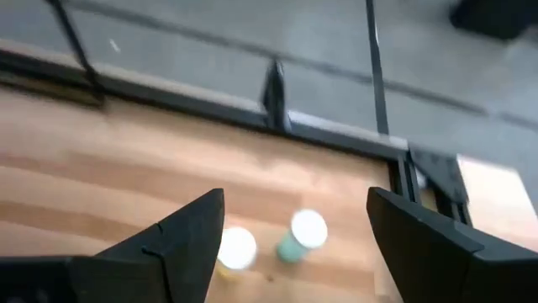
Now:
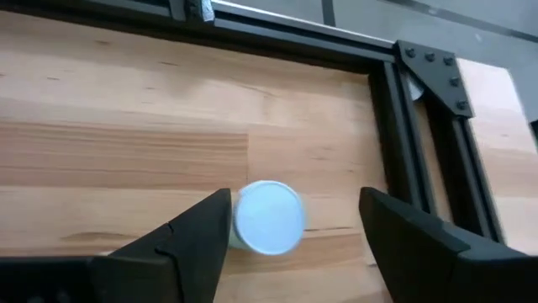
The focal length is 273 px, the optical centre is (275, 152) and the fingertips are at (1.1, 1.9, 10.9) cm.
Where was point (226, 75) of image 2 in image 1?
[293, 159]
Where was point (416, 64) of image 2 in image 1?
[423, 162]
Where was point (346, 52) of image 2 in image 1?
[372, 152]
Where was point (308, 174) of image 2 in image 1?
[336, 225]
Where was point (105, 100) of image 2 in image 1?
[222, 166]
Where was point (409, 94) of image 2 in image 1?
[416, 183]
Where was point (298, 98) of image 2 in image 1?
[337, 177]
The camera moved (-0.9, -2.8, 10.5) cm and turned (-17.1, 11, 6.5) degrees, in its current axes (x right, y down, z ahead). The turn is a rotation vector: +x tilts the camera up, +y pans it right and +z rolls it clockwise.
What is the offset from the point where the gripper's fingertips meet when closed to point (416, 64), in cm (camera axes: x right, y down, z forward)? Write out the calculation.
Match in image 1: (423, 162)
Lens distortion: small
Corrected for the turn = (423, 162) rotated by (17.1, -11, -6.5) degrees = (361, 68)
Shift in x = 361 − 416 = -55 px
Pixels from centre = 361 − 275 = 86 px
Depth = (focal length × move right − pixels from centre × move ahead) / shift = (273 × (-0.9) − 86 × 10.5) / (-55) = (-245.7 − 903) / (-55) = -1148.7 / (-55) = 20.9 cm
Right of the camera = (x − centre x) × depth / focal length = (416 − 275) × 20.9 / 273 = 10.8 cm
Down from the camera = (y − centre y) × depth / focal length = (64 − 152) × 20.9 / 273 = -6.7 cm
From the fingertips = (right, down, depth) − fingertips = (10.8, -6.7, 20.9) − (1.1, 1.9, 10.9) = (9.7, -8.6, 10.0) cm
Between the fingers? no
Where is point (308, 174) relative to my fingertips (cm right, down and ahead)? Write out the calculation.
Match in image 1: (336, 225)
Lens distortion: small
Corrected for the turn = (336, 225) rotated by (17.1, -11, -6.5) degrees = (284, 137)
Shift in y = 137 − 174 = -37 px
Pixels from centre = 137 − 152 = -15 px
Depth = (focal length × move down − pixels from centre × move ahead) / shift = (273 × (-2.8) − (-15) × 10.5) / (-37) = (-764.4 − (-157.5)) / (-37) = -606.9 / (-37) = 16.4 cm
Right of the camera = (x − centre x) × depth / focal length = (308 − 275) × 16.4 / 273 = 2.0 cm
Down from the camera = (y − centre y) × depth / focal length = (174 − 152) × 16.4 / 273 = 1.3 cm
From the fingertips = (right, down, depth) − fingertips = (2.0, 1.3, 16.4) − (1.1, 1.9, 10.9) = (0.9, -0.6, 5.5) cm
Between the fingers? no
